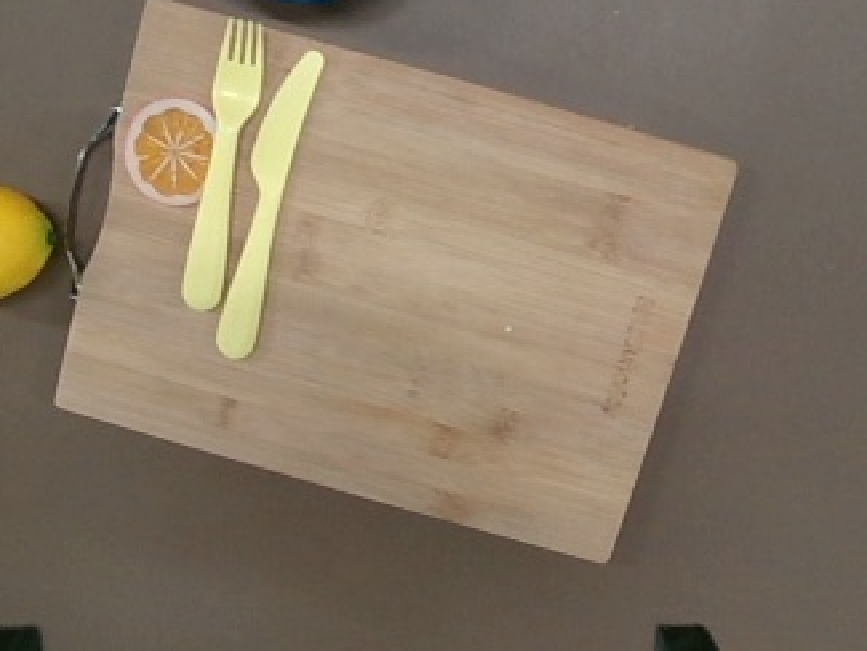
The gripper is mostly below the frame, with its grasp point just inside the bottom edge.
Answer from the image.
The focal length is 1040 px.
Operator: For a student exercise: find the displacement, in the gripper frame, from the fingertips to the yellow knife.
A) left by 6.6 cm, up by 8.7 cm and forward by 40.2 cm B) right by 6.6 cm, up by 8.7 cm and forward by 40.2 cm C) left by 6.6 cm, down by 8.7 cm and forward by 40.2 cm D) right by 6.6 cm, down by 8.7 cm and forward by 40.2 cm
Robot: A
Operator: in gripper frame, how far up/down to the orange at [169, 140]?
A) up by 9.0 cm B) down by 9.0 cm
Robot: A
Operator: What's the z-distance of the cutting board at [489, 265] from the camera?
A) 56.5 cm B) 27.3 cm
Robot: A
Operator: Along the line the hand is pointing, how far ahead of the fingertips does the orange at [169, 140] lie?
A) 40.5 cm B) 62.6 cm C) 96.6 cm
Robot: A
